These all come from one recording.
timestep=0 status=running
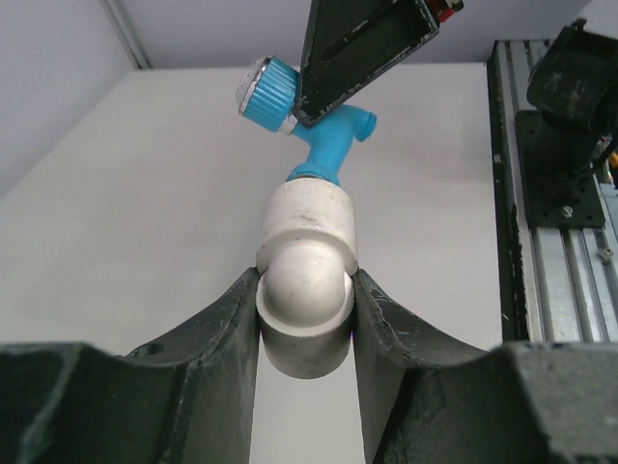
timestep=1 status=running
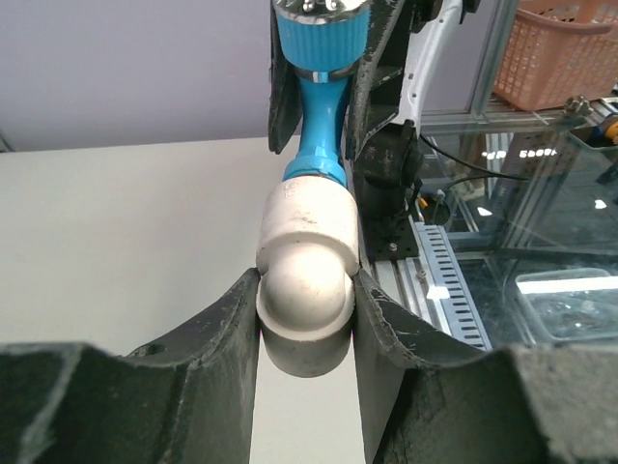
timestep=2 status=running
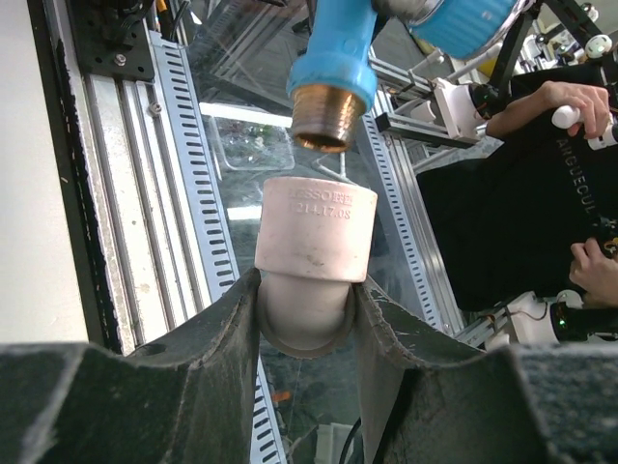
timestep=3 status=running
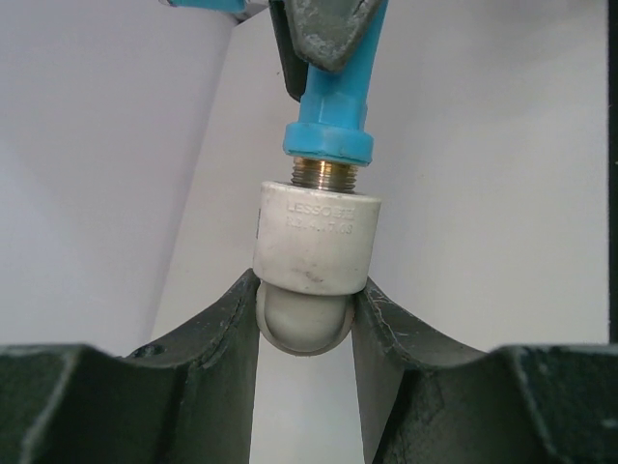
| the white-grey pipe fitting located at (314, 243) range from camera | 11.0 centimetres |
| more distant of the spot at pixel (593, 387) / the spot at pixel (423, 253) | The spot at pixel (423, 253) |
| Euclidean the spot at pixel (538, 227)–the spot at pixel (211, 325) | 35.1 centimetres |
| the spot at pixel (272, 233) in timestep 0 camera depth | 12.5 centimetres |
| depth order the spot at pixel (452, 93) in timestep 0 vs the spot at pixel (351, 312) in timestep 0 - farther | The spot at pixel (452, 93) in timestep 0 |
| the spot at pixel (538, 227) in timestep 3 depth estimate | 34.9 centimetres |
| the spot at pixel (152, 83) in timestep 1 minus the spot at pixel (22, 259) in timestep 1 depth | 18.5 centimetres |
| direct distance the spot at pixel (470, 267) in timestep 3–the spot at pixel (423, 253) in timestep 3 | 5.3 centimetres |
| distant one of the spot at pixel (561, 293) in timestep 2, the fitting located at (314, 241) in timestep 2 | The spot at pixel (561, 293) in timestep 2 |
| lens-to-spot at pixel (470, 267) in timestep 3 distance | 37.8 centimetres |
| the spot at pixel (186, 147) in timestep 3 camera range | 79.7 centimetres |
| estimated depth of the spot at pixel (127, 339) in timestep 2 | 31.2 centimetres |
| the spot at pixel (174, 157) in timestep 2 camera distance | 39.0 centimetres |
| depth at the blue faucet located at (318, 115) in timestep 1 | 16.4 centimetres |
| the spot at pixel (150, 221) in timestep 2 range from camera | 35.6 centimetres |
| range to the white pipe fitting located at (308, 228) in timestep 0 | 12.1 centimetres |
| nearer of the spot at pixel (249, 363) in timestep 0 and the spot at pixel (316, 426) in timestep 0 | The spot at pixel (249, 363) in timestep 0 |
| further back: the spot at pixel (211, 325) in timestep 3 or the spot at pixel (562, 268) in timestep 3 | The spot at pixel (562, 268) in timestep 3 |
